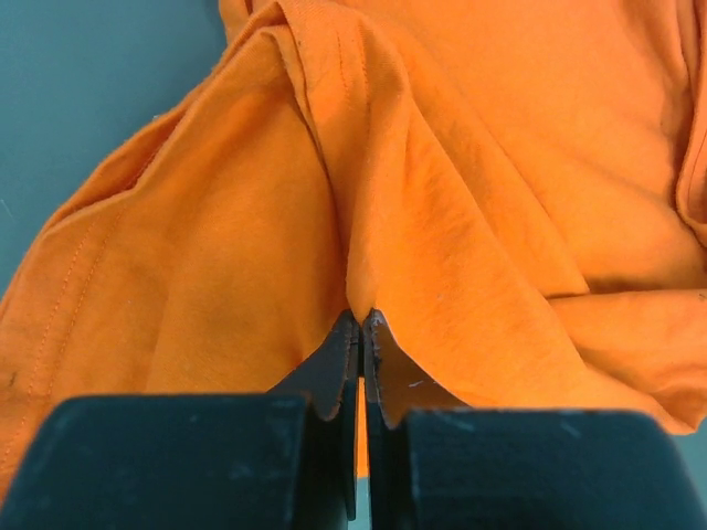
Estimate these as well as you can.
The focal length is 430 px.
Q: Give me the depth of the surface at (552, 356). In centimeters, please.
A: 18.1 centimetres
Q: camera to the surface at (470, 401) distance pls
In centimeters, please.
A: 18.0 centimetres
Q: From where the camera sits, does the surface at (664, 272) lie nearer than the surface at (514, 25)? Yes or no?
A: no
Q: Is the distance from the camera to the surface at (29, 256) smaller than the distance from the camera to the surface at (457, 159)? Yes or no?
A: yes
